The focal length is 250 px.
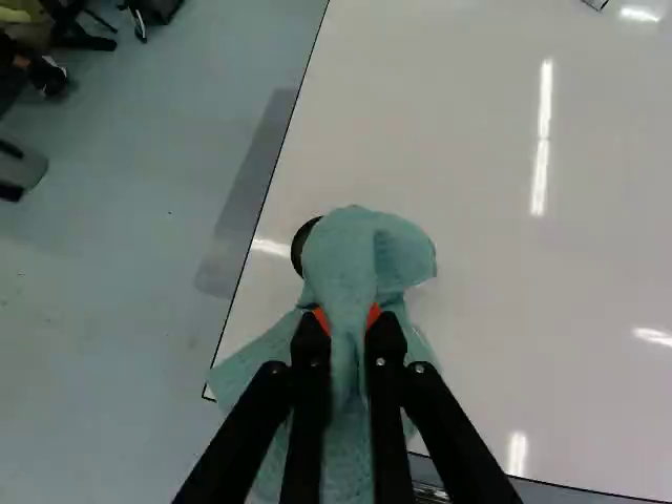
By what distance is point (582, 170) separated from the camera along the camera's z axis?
0.307m

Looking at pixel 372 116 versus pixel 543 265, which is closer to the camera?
pixel 543 265

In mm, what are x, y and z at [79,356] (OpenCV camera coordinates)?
(-1172, 416, 1067)

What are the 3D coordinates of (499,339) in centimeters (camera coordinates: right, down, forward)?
(16.2, 8.2, 26.3)

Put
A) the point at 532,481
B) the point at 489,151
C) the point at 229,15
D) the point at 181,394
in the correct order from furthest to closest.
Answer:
1. the point at 229,15
2. the point at 181,394
3. the point at 489,151
4. the point at 532,481

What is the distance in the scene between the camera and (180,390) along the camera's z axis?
3.268ft

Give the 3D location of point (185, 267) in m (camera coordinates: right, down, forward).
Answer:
(-0.727, 0.024, 1.130)

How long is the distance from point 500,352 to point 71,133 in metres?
2.258

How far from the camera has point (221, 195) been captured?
1209mm

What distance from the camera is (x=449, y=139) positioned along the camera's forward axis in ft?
1.086

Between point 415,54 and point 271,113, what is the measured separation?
1.156 meters

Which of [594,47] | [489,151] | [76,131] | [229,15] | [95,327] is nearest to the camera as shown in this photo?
[489,151]

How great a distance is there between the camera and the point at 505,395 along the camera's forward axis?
248mm

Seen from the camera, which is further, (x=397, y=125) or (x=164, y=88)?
(x=164, y=88)

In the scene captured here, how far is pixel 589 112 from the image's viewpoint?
1.073 feet

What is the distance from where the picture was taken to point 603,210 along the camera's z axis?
292 millimetres

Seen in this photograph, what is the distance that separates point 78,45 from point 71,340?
2.019 m

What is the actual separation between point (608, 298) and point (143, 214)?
1.621 m

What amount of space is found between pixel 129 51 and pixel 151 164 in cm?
94.7

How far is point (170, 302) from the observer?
3.588ft

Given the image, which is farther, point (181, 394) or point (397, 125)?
point (181, 394)

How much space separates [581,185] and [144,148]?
1783 mm

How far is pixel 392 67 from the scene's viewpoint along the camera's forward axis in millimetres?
369
